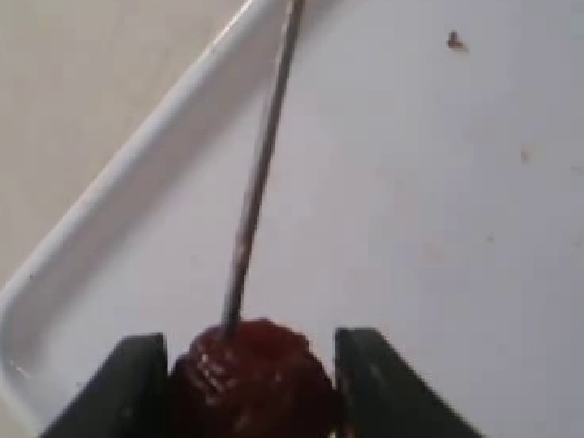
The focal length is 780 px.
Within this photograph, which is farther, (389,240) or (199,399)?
(389,240)

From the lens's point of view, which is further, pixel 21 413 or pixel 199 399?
pixel 21 413

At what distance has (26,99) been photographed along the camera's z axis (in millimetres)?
269

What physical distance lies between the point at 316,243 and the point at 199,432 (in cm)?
13.8

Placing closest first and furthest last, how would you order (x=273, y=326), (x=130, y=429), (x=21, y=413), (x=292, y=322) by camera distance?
(x=130, y=429)
(x=273, y=326)
(x=292, y=322)
(x=21, y=413)

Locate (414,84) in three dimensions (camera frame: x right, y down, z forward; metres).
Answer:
(0.036, -0.040, 0.233)

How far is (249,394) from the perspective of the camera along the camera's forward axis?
0.112 metres

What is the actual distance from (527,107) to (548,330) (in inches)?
2.53

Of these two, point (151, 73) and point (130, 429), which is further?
point (151, 73)

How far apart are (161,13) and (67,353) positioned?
12.3 centimetres

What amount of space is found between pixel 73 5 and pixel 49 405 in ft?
0.465

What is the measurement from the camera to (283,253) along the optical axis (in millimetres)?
250

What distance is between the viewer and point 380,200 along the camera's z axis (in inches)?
9.45

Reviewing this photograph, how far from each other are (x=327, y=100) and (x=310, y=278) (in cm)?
5.6

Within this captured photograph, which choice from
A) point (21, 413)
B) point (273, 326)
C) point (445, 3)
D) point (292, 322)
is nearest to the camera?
point (273, 326)

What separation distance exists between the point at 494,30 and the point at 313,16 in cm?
5.3

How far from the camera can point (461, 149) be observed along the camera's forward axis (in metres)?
0.232

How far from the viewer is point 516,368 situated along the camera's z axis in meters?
0.236

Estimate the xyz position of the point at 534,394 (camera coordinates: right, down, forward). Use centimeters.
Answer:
(6.9, 5.0, 23.6)

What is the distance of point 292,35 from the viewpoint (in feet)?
0.779

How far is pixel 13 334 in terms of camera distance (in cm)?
27.7

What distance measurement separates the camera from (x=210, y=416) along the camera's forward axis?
4.41 inches

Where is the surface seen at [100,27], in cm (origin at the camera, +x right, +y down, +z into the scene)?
(-6.5, -6.5, 25.8)
